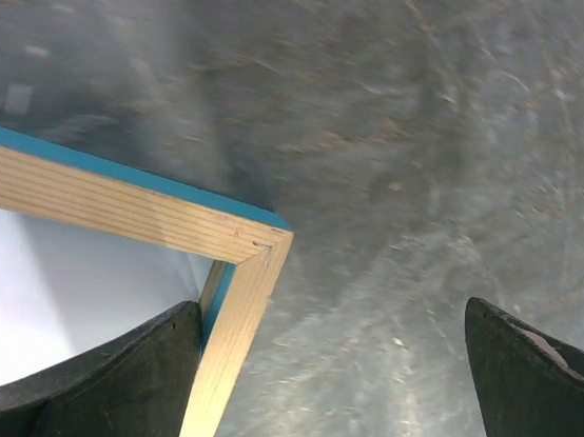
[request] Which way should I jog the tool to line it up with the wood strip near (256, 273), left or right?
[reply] Left, no doubt.
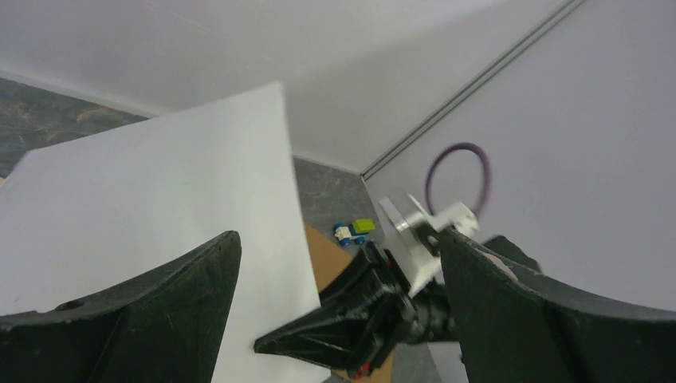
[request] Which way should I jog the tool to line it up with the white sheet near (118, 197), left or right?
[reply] Left, no doubt.
